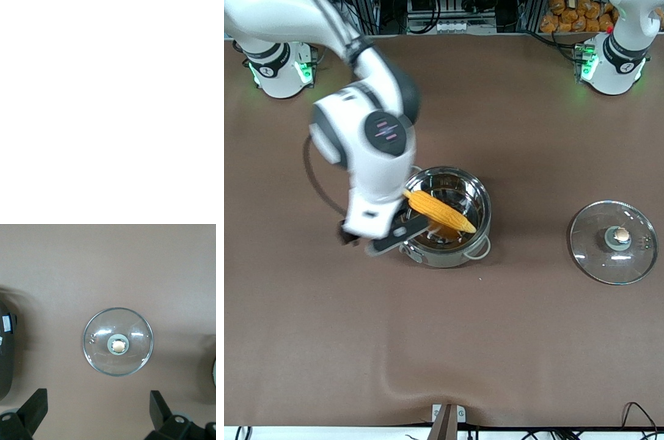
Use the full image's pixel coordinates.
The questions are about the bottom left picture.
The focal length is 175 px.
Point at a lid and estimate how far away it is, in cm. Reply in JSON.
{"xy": [118, 342], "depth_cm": 54.1}
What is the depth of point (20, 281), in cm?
56.6
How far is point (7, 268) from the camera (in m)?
0.559
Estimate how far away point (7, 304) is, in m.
0.575
